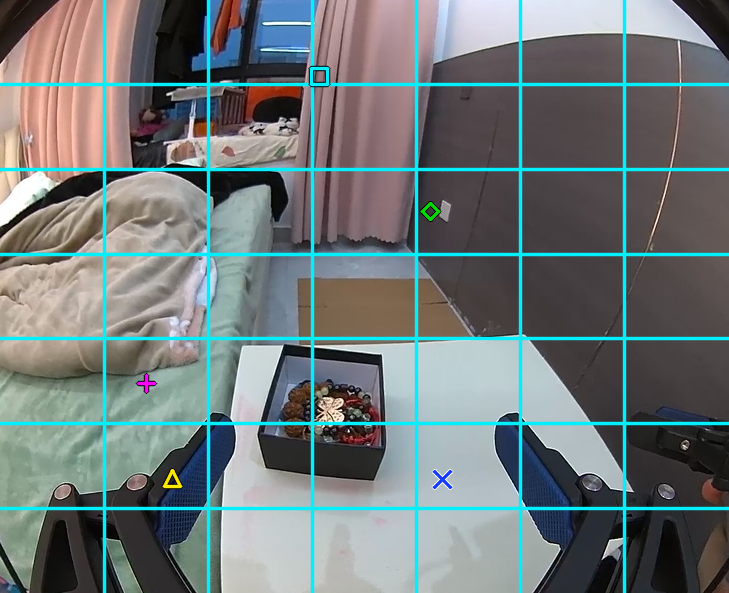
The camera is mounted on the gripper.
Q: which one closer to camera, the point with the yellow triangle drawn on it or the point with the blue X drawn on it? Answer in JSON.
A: {"answer": "point with the yellow triangle drawn on it"}
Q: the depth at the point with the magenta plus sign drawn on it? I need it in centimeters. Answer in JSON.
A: {"answer_cm": 30.5}
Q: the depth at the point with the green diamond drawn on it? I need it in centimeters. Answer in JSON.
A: {"answer_cm": 160.8}
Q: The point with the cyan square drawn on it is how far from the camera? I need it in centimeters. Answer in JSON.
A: {"answer_cm": 125.5}
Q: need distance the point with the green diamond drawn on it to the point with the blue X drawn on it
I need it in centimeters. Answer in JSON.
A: {"answer_cm": 151.8}
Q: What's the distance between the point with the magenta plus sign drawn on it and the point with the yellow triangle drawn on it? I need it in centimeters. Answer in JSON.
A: {"answer_cm": 33.2}
